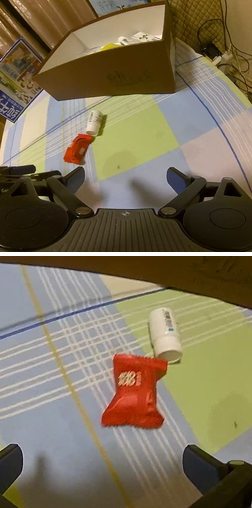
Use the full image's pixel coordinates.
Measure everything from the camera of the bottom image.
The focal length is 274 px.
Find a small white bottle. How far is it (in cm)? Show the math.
Position in the image: (165, 329)
Edge pixels: (159, 308), (169, 364)
Size in the image = sqrt((169 - 159)^2 + (364 - 308)^2) = 57 px
Real size ≈ 5.3 cm
Distance from the camera = focal length * real size / size in the image = 274 * 5.3 / 57 = 25.5 cm
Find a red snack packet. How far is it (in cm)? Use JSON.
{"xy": [134, 393], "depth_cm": 21.5}
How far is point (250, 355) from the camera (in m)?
0.268
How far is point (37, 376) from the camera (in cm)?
22.8
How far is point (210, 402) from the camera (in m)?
0.238
